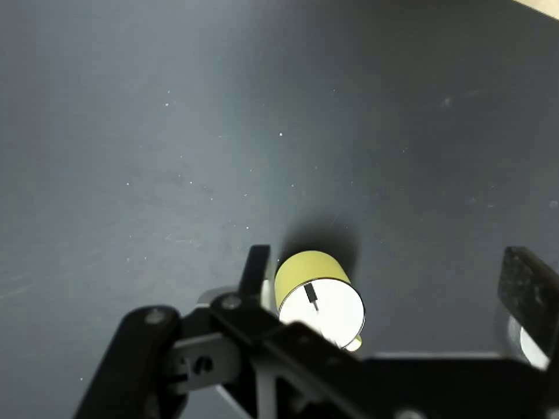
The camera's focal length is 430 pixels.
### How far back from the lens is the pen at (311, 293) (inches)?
18.7 inches

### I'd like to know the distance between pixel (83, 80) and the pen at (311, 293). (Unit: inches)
12.5 inches

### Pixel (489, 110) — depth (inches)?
19.1 inches

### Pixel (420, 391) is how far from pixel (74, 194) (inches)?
18.0 inches

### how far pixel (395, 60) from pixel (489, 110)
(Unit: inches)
5.2 inches

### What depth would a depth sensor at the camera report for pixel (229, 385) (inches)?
4.5 inches

